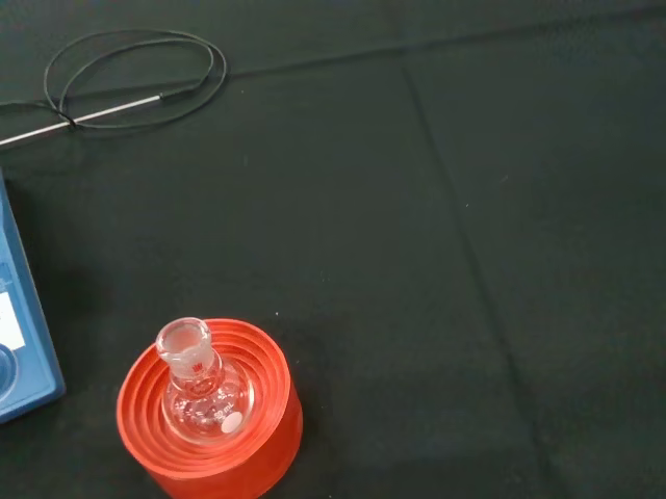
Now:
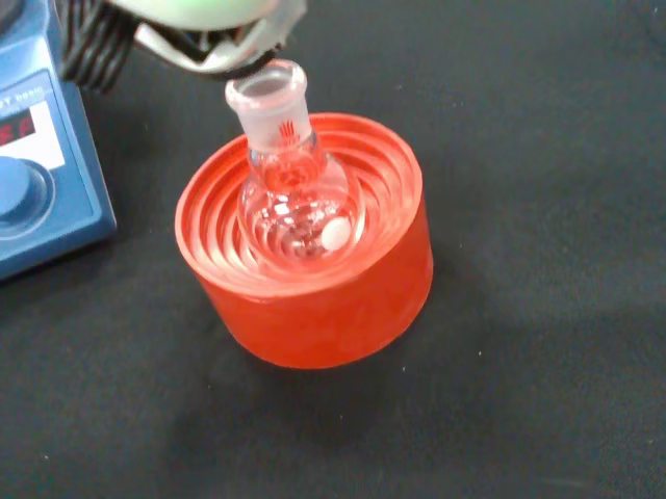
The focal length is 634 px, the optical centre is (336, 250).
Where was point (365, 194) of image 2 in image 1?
[253, 379]
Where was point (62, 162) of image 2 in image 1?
[23, 344]
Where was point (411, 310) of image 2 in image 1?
[286, 464]
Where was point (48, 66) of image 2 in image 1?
[8, 259]
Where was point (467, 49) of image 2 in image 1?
[336, 229]
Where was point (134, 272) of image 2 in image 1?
[80, 428]
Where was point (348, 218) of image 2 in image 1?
[240, 411]
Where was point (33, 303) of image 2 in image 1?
[1, 454]
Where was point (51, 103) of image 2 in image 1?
[11, 293]
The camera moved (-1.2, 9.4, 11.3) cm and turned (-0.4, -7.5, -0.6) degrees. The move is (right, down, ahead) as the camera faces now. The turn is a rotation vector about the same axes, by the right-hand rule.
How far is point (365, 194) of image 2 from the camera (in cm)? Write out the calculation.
Match in image 1: (253, 379)
Lens distortion: small
With the camera's turn undone = (253, 379) rotated by (0.4, 7.5, 0.6) degrees = (335, 373)
Shift in y = 373 − 194 = 179 px
Pixels from centre = 373 − 250 = 123 px
Depth = (focal length × move down − pixels from centre × move ahead) ÷ shift = (634 × 9.4 − 123 × 11.3) ÷ 179 = (5959.6 − 1389.9) ÷ 179 = 4569.7 ÷ 179 = 25.5 cm
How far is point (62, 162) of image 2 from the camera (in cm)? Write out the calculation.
Match in image 1: (23, 344)
Lens distortion: small
With the camera's turn undone = (23, 344) rotated by (0.4, 7.5, 0.6) degrees = (120, 332)
Shift in y = 332 − 162 = 170 px
Pixels from centre = 332 − 250 = 82 px
Depth = (focal length × move down − pixels from centre × move ahead) ÷ shift = (634 × 9.4 − 82 × 11.3) ÷ 170 = (5959.6 − 926.6) ÷ 170 = 5033 ÷ 170 = 29.6 cm
